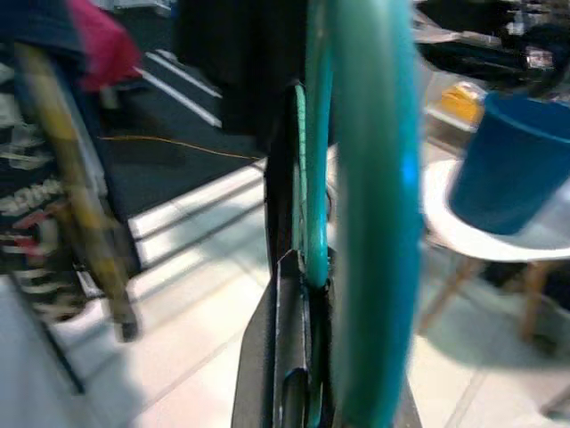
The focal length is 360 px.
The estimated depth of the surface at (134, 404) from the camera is 33 in.
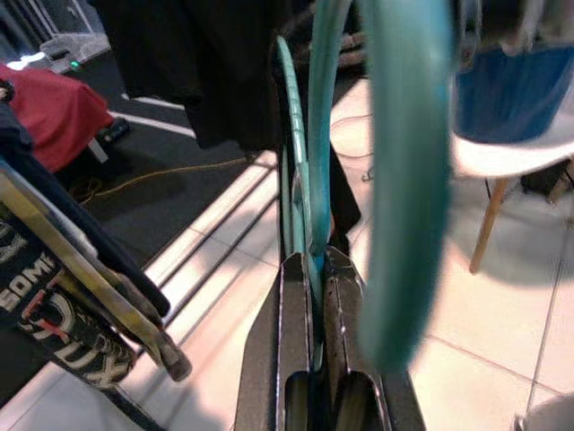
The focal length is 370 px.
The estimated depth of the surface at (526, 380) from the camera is 32 in.
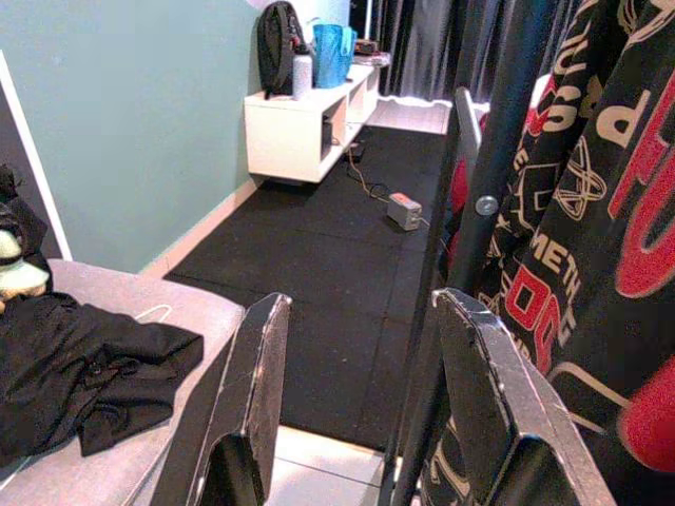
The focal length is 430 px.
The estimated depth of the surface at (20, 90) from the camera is 32 in.
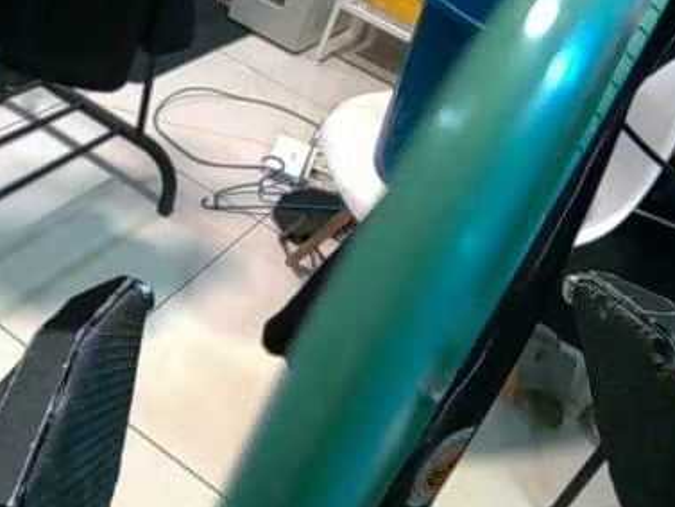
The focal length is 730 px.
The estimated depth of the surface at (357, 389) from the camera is 3 in.
